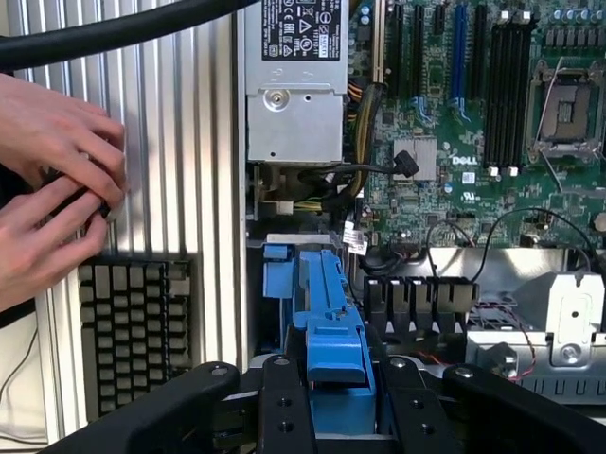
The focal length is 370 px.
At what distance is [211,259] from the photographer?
1.412 feet

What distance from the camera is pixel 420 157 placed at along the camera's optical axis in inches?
15.17

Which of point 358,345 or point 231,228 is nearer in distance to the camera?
point 358,345

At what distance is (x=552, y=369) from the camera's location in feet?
1.106

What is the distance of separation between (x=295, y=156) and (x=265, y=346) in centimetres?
16.4

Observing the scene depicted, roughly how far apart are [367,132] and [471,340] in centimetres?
20.8

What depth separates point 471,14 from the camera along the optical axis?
37.1 cm

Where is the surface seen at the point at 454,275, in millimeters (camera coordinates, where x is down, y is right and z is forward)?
(51, 174, 423)

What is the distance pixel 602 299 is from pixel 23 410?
78.8 cm

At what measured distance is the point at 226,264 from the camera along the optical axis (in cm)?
42.9

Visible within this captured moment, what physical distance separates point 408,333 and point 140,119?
35.7 cm

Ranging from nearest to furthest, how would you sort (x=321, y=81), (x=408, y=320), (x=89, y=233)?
(x=321, y=81), (x=408, y=320), (x=89, y=233)

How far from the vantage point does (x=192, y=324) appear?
1.407 feet

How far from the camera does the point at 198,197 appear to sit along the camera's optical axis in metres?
0.423

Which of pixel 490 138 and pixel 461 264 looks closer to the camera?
pixel 490 138

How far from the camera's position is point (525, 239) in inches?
15.66

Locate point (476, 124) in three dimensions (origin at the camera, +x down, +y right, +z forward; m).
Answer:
(-0.112, 0.182, 0.388)

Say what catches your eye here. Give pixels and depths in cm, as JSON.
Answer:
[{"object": "keyboard", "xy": [133, 331], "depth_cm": 40.8}]
